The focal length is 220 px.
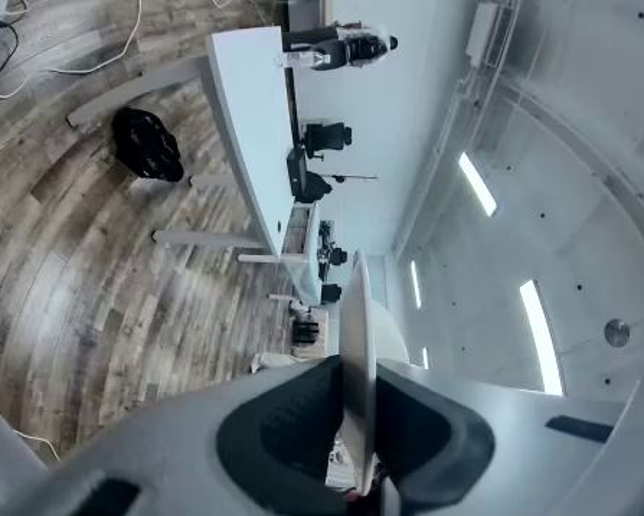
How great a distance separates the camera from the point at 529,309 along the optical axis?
1390 mm

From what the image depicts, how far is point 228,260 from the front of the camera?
1924 mm

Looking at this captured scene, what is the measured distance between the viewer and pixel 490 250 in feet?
9.982

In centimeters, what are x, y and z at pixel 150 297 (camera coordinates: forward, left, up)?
(105.1, 95.0, -22.0)

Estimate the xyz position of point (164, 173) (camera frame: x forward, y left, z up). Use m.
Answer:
(0.889, 0.751, 0.390)

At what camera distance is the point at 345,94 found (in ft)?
10.051

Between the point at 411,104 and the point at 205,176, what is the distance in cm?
349.7

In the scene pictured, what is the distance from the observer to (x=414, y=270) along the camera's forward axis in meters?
4.757

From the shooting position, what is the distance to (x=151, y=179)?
99.7 cm

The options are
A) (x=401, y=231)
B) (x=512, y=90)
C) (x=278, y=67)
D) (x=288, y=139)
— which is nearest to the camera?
(x=278, y=67)

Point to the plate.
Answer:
(355,348)

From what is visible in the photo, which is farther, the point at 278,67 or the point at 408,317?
the point at 408,317

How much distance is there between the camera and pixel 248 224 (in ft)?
7.531

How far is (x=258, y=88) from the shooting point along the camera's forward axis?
0.606 metres

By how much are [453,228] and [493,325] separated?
2346 mm

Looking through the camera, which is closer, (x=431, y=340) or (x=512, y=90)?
(x=512, y=90)

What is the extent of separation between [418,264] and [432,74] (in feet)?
14.102

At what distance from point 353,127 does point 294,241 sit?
2.400 meters
